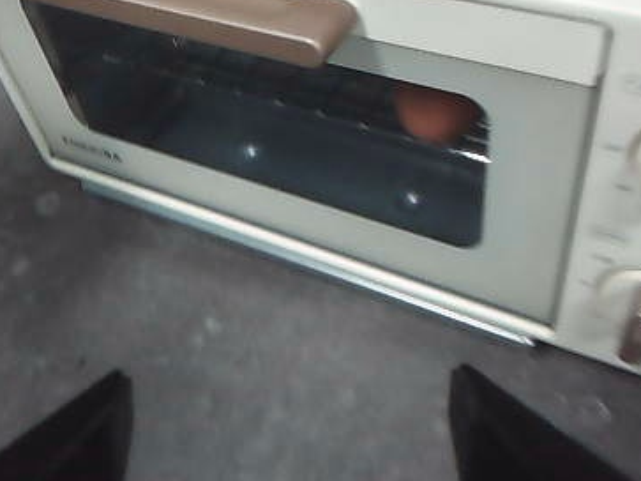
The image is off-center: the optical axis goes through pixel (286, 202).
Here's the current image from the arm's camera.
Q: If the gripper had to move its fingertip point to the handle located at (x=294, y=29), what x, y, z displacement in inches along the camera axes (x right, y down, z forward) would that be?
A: (0.1, -3.4, 5.2)
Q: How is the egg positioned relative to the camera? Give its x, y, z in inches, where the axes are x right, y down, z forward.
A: (2.4, -1.4, 12.8)
